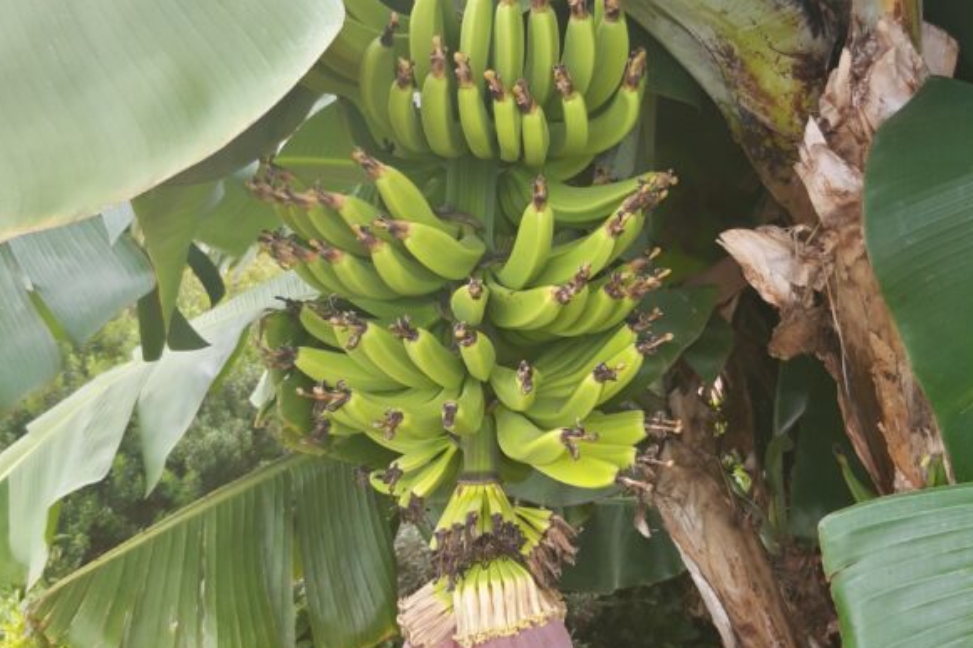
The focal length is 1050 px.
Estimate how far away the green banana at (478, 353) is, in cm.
72.3
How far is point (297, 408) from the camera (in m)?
0.87
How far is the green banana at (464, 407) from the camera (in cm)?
73.1
